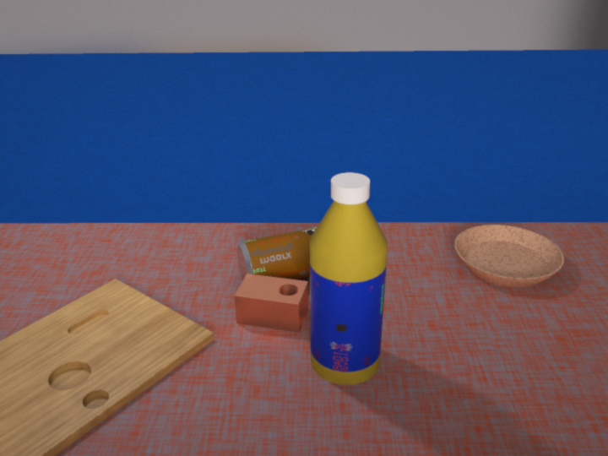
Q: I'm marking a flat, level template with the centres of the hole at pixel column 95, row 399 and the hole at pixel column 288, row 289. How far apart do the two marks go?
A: about 198 millimetres
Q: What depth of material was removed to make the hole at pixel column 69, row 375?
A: about 7 millimetres
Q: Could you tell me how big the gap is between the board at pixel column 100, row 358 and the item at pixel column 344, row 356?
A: about 97 millimetres
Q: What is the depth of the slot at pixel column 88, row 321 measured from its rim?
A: about 4 millimetres
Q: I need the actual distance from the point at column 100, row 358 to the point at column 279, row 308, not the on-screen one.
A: about 171 millimetres
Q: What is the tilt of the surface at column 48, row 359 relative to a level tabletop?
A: about 0 degrees
